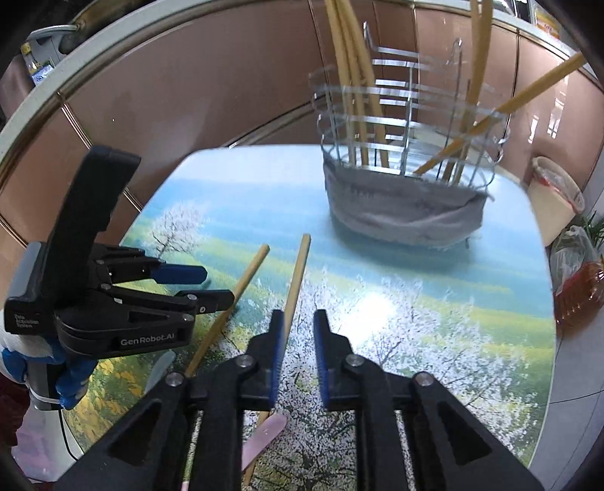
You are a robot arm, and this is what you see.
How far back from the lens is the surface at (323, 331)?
10.4 cm from the camera.
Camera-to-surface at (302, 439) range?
I'd say 13.0 cm.
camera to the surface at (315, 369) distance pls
About 15.9 cm from the camera.
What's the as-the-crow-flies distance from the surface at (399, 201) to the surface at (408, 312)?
It comes to 8.6 cm.
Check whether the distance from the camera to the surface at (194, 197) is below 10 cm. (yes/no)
no
